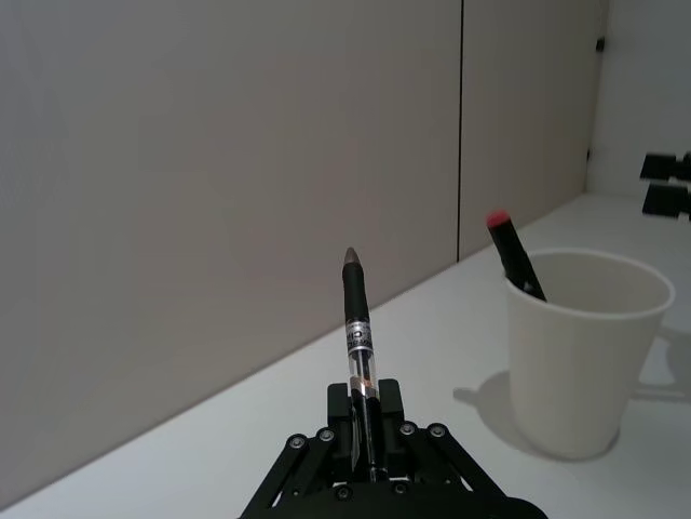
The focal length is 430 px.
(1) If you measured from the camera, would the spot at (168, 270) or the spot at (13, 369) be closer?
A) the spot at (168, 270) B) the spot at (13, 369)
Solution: B
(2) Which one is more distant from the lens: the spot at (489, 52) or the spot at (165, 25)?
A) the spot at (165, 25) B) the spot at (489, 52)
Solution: B
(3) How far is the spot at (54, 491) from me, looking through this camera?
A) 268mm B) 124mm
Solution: A
